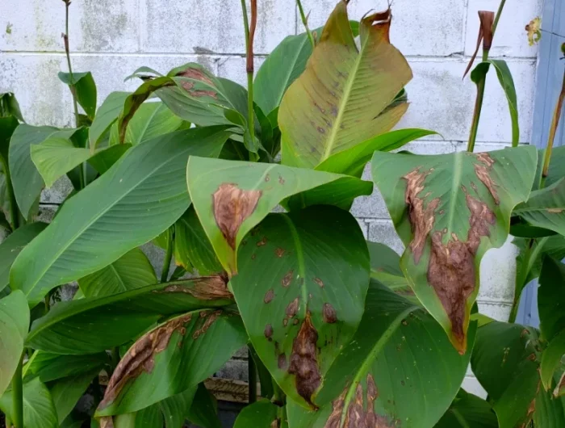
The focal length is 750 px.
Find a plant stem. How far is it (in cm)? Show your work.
Position in the image: (167, 258)
Opposite edges: (163, 282), (170, 230)
Size in the image = sqrt((170 - 163)^2 + (282 - 230)^2) = 52 px
True size ≈ 10.8 cm
Depth = focal length * true size / size in the image = 750 * 10.8 / 52 = 155.8 cm
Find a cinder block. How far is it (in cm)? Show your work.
Position in the image: (458, 101)
Opposite edges: (408, 98), (531, 106)
Size in the image = sqrt((531 - 408)^2 + (106 - 98)^2) = 123 px
True size ≈ 32.2 cm
Depth = focal length * true size / size in the image = 750 * 32.2 / 123 = 196.3 cm
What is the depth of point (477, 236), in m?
0.89
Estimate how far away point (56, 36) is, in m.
2.14
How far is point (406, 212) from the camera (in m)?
0.92
